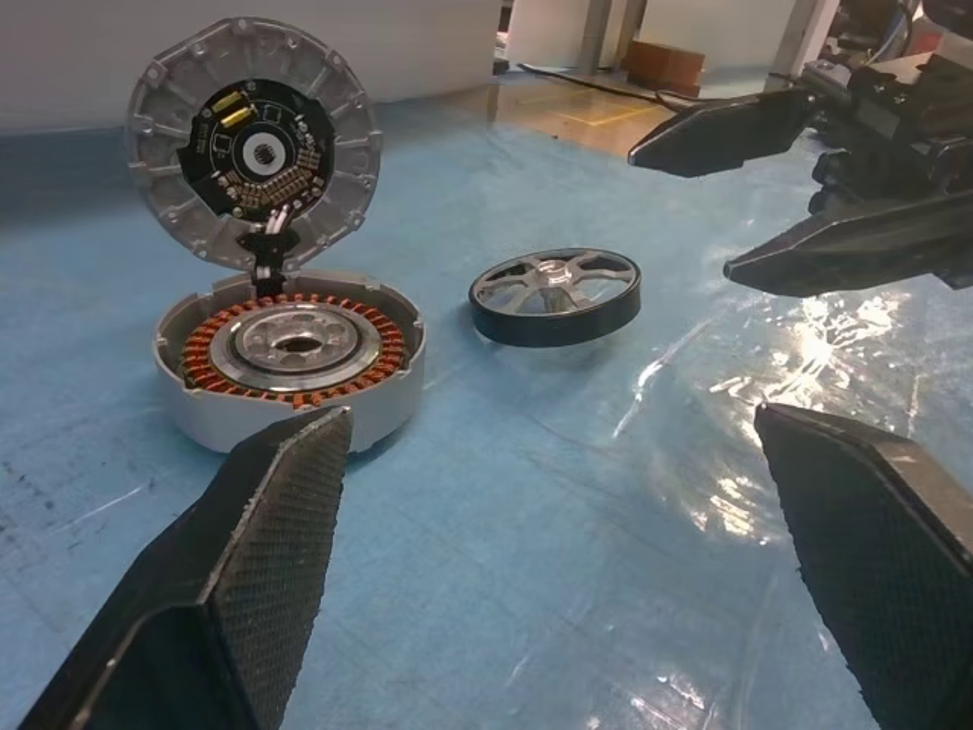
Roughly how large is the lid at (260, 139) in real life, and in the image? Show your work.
Actual size ≈ 8.9 cm
Endpoints: (153, 210), (355, 77)
Size in the image = √((355 - 153)² + (210 - 77)²) = 242 px
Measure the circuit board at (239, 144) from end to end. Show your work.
Actual size ≈ 5.1 cm
Endpoints: (192, 123), (325, 183)
Size in the image = √((325 - 192)² + (183 - 123)²) = 146 px
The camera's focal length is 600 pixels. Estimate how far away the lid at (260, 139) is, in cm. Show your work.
Depth = focal length · actual size / size in the image = 600 · 8.9 / 242 = 22.1 cm
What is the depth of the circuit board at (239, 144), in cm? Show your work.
Depth = focal length · actual size / size in the image = 600 · 5.1 / 146 = 21.0 cm
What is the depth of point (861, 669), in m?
0.08
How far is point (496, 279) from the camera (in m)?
0.30
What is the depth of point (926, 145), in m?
0.19
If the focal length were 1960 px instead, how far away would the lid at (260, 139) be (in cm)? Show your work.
Depth = focal length · actual size / size in the image = 1960 · 8.9 / 242 = 72.1 cm
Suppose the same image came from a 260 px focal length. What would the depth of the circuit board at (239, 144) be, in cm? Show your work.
Depth = focal length · actual size / size in the image = 260 · 5.1 / 146 = 9.1 cm
